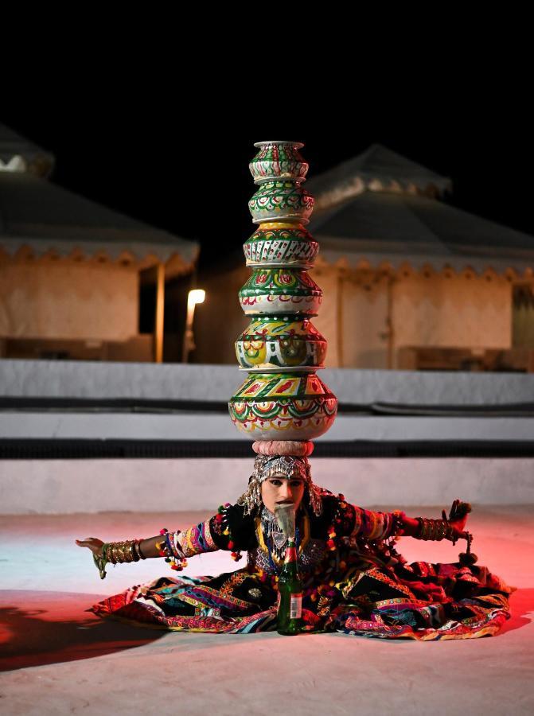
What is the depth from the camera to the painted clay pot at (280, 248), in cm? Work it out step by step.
Opposite edges: (243, 245), (318, 245)
Real size across the line of sight ≈ 29.5 cm
Apparent size = 318 − 243 = 75 px
Focal length ≈ 1090 px
Depth = focal length × real size ÷ apparent size = 1090 × 29.5 ÷ 75 = 428.7 cm
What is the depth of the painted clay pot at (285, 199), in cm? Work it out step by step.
Opposite edges: (248, 203), (313, 199)
Real size across the line of sight ≈ 26.1 cm
Apparent size = √((313 − 248)² + (203 − 199)²) = 65 px
Depth = focal length × real size ÷ apparent size = 1090 × 26.1 ÷ 65 = 437.7 cm
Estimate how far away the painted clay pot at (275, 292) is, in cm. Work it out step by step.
Opposite edges: (239, 293), (322, 293)
Real size across the line of sight ≈ 32.4 cm
Apparent size = 322 − 239 = 83 px
Depth = focal length × real size ÷ apparent size = 1090 × 32.4 ÷ 83 = 425.5 cm
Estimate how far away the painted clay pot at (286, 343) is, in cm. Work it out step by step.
Opposite edges: (234, 344), (327, 345)
Real size across the line of sight ≈ 35.8 cm
Apparent size = √((327 − 234)² + (345 − 344)²) = 93 px
Depth = focal length × real size ÷ apparent size = 1090 × 35.8 ÷ 93 = 419.6 cm
